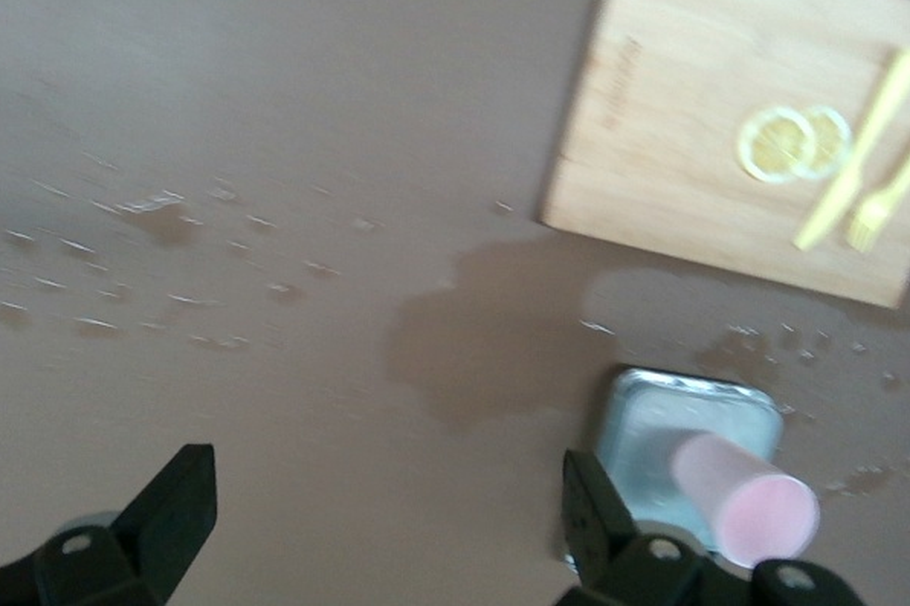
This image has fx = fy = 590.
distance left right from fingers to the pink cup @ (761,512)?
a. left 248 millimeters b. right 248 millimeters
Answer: b. right 248 millimeters
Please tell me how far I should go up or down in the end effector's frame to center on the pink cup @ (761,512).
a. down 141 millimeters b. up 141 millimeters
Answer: a. down 141 millimeters
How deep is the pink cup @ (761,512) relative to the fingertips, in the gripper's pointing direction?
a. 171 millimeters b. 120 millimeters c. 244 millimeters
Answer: c. 244 millimeters
